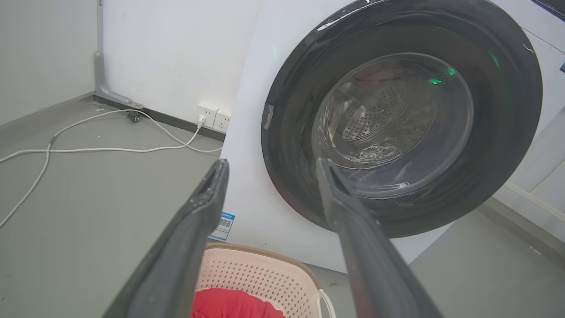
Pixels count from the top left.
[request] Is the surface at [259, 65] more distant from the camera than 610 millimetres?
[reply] no
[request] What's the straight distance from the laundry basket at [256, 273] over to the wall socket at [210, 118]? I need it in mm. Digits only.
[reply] 835
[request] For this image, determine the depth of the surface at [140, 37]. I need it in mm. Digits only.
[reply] 935
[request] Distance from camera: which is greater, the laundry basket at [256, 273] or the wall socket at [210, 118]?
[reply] wall socket
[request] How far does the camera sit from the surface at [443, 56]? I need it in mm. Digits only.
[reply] 359
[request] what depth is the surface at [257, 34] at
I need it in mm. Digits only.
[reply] 357
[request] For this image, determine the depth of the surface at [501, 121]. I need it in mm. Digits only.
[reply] 390
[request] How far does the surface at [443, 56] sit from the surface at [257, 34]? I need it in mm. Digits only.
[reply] 312
